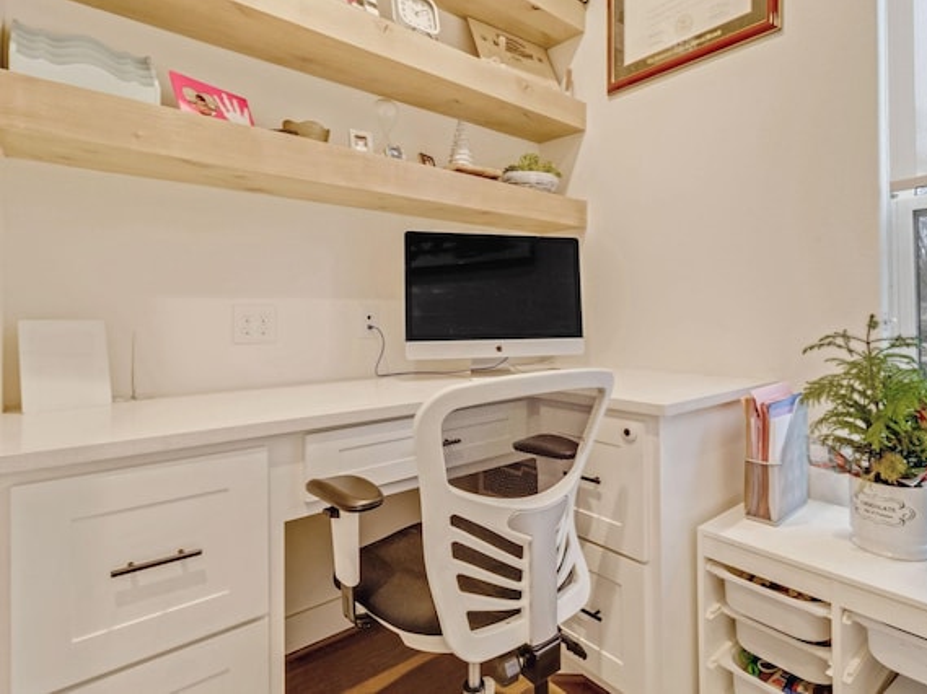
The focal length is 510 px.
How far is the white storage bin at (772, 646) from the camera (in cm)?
123.6
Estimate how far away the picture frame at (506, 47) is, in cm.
219.5
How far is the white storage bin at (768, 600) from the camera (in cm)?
121.4
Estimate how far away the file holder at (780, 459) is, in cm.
138.2
